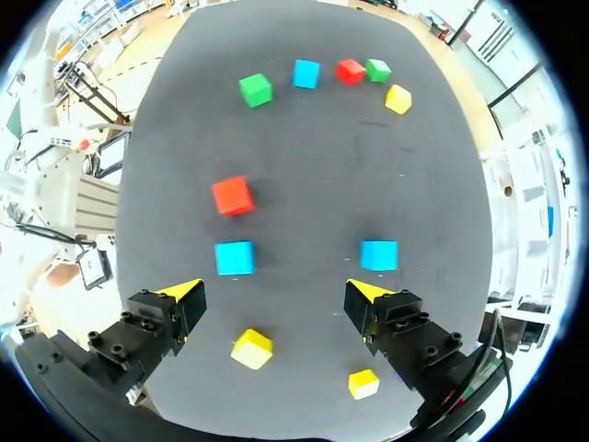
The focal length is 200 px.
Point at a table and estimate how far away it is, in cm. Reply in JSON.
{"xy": [304, 157], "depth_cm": 21.6}
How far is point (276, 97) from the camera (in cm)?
22.7
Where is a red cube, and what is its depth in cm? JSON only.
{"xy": [232, 195], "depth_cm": 17.8}
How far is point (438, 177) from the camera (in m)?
0.218
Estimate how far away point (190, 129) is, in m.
0.219
